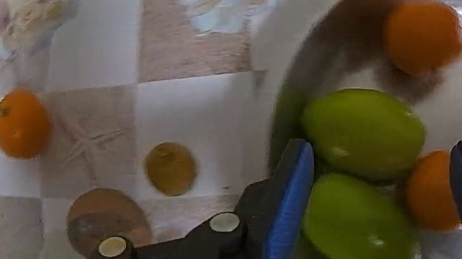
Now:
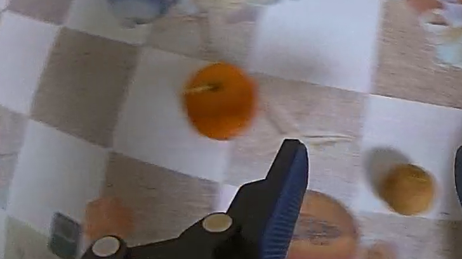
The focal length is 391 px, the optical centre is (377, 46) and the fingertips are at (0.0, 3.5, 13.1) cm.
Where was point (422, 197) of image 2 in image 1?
[178, 175]
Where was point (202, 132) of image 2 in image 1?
[14, 156]
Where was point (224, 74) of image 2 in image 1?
[12, 100]
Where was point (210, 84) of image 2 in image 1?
[1, 111]
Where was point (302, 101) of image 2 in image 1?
[84, 106]
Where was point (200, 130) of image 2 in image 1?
[11, 154]
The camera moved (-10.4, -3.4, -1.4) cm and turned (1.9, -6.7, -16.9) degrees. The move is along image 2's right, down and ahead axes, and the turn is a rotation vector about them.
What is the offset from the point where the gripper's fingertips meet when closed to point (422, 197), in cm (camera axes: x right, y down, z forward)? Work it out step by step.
Same point in image 1: (178, 175)
Lens distortion: too large to triangulate
Estimated depth: about 16.8 cm
Right of the camera: about 2.1 cm
Down from the camera: about 6.9 cm
From the fingertips = (right, down, depth) - fingertips = (2.1, 6.9, 16.8) - (0.0, 3.5, 13.1) = (2.1, 3.4, 3.7) cm
Between the fingers? no
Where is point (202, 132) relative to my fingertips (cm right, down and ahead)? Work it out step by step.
Same point in image 1: (14, 156)
Lens distortion: too large to triangulate
Estimated depth: about 16.4 cm
Right of the camera: about -8.1 cm
Down from the camera: about 4.0 cm
From the fingertips = (right, down, depth) - fingertips = (-8.1, 4.0, 16.4) - (0.0, 3.5, 13.1) = (-8.1, 0.5, 3.3) cm
Between the fingers? no
